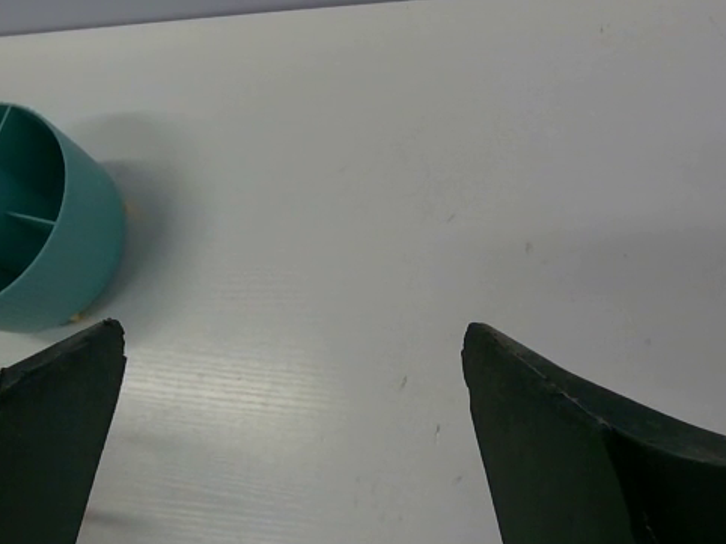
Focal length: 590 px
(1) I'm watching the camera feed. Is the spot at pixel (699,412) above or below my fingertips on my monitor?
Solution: below
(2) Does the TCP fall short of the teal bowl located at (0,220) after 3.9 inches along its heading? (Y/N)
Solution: Y
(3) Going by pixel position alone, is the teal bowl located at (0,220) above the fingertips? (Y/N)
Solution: Y
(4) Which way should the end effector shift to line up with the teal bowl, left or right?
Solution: left
